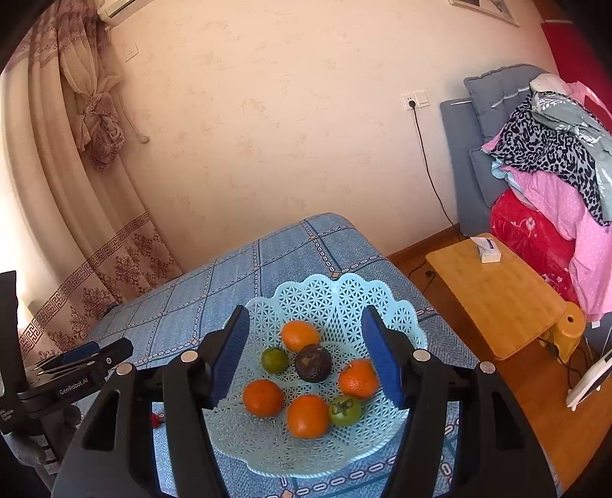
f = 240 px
Prompt: The spot at pixel [277, 132] and the green persimmon-like fruit at [345, 410]: which is further from the camera?
Response: spot at pixel [277, 132]

Prompt: The spot at pixel [152, 377] and the green citrus at [274, 359]: which is further from the camera?
Response: green citrus at [274, 359]

Prompt: The dark brown fruit at [313, 363] and the pale blue lattice basket at [337, 303]: which is further from the camera?
Response: pale blue lattice basket

Prompt: The spot at pixel [222, 89] and the spot at pixel [262, 313]: which is further from the camera?
Response: spot at pixel [222, 89]

